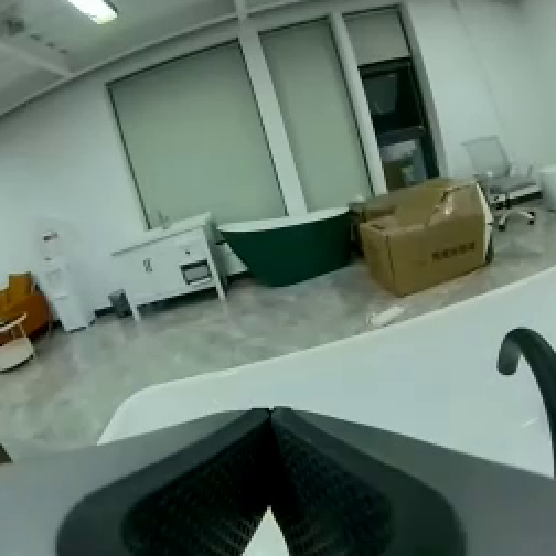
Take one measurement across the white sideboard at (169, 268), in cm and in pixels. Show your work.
Physical size: about 66.6 cm
Endpoints: (160, 229), (175, 295)
Size in pixels = sqrt((175 - 160)^2 + (295 - 229)^2) = 68 px
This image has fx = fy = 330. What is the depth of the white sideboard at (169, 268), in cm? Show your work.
Distance = focal length * physical size / size in pixels = 330 * 66.6 / 68 = 323.2 cm
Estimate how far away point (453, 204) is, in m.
2.124
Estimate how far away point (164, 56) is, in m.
3.199
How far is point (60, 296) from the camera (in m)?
3.321
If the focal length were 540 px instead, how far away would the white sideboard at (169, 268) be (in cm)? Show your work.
Distance = focal length * physical size / size in pixels = 540 * 66.6 / 68 = 528.9 cm
